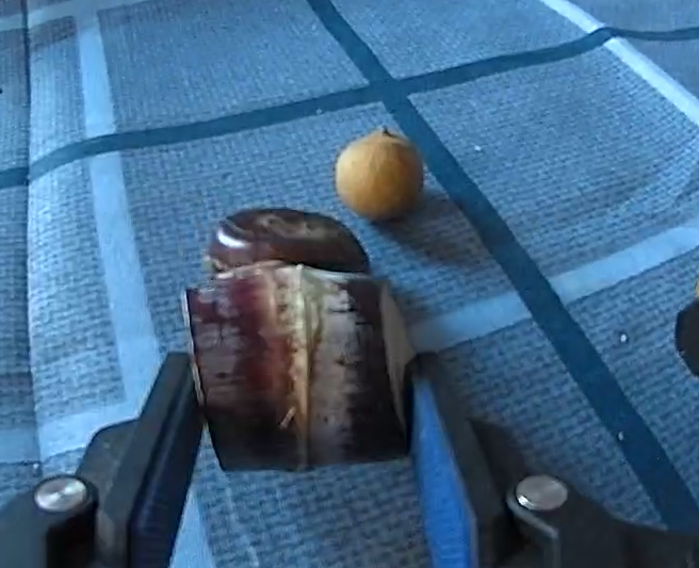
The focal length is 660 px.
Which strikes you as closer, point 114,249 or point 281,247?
point 281,247

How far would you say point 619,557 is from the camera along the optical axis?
0.230 ft

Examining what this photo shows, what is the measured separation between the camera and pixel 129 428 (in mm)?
96

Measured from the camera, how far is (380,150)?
179 millimetres

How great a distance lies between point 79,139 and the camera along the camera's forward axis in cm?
20.9

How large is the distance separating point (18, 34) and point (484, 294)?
0.231 meters

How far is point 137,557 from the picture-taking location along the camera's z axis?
7.4 cm

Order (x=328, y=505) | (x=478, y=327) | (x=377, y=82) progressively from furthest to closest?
(x=377, y=82), (x=478, y=327), (x=328, y=505)

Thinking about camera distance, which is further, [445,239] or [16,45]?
[16,45]

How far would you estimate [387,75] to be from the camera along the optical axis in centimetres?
23.8

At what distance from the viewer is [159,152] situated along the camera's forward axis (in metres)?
0.206

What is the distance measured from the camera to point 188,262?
179 millimetres

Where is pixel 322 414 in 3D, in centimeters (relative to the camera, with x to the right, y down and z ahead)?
(-0.4, 2.2, 10.8)

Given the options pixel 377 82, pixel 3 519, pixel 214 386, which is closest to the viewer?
pixel 3 519

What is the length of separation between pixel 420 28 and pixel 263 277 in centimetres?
18.5

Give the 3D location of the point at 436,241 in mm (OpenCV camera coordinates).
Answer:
(25, -12, 185)

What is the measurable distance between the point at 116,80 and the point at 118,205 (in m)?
0.073

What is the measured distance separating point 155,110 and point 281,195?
6.5 centimetres

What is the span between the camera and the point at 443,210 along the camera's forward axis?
0.635 ft

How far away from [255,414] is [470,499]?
1.59 inches

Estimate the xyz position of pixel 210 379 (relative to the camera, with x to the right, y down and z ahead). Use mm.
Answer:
(-23, 16, 107)

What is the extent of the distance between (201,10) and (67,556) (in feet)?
0.826

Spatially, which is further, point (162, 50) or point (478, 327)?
point (162, 50)
